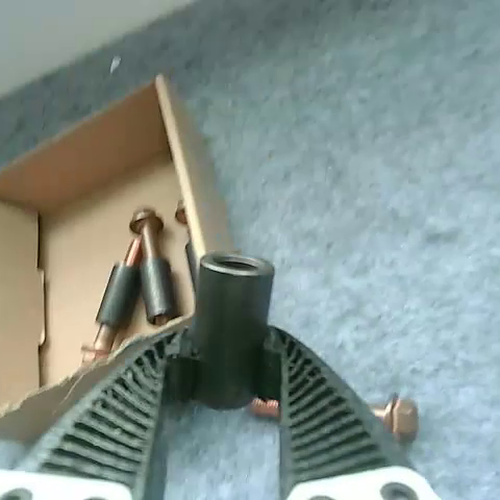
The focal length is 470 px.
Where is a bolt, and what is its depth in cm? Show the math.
Location: (145, 224)
Opposite edges: (138, 210), (158, 248)
Apparent span = √((158 − 138)² + (248 − 210)²) = 43 px
True span ≈ 2.6 cm
Depth = focal length × true span / apparent span = 470 × 2.6 / 43 = 28.4 cm
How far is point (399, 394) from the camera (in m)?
0.199
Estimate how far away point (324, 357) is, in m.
0.219
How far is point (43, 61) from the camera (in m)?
0.419
